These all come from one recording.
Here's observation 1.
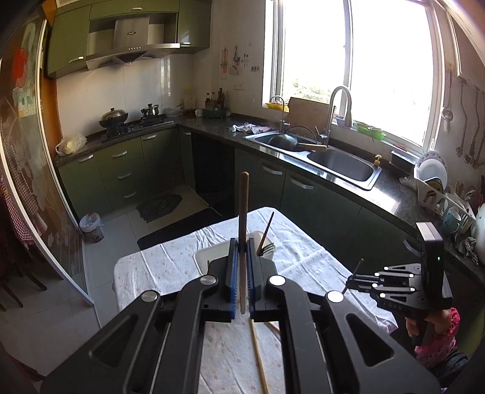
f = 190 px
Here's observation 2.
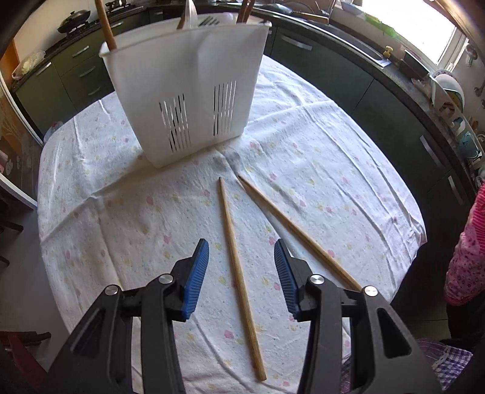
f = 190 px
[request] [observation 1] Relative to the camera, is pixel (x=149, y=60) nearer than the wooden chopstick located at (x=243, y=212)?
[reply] no
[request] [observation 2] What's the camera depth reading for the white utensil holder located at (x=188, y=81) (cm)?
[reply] 13.1 cm
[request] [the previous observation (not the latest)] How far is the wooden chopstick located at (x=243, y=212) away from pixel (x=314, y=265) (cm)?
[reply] 43.8 cm
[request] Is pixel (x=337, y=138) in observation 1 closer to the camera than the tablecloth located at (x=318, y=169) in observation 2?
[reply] no
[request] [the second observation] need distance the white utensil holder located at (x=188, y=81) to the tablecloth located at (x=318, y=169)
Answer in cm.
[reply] 19.9 cm
